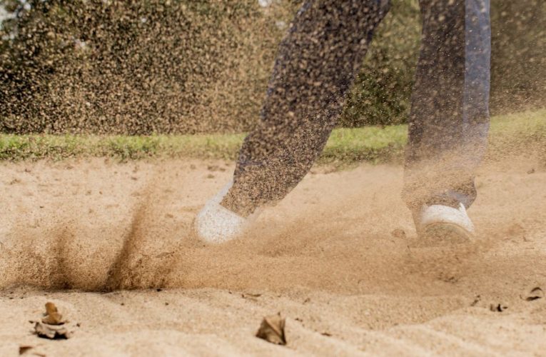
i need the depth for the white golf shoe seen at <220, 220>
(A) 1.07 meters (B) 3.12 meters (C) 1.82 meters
C
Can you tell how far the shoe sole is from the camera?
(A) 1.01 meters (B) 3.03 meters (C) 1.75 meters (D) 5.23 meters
C
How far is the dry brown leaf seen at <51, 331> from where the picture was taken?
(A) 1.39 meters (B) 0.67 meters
A
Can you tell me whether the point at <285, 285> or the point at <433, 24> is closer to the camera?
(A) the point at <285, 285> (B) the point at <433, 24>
A
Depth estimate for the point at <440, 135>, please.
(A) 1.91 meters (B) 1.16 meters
A
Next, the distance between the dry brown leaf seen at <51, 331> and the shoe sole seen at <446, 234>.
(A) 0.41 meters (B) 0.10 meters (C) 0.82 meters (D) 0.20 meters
C
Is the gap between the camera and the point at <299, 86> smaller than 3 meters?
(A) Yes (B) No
A
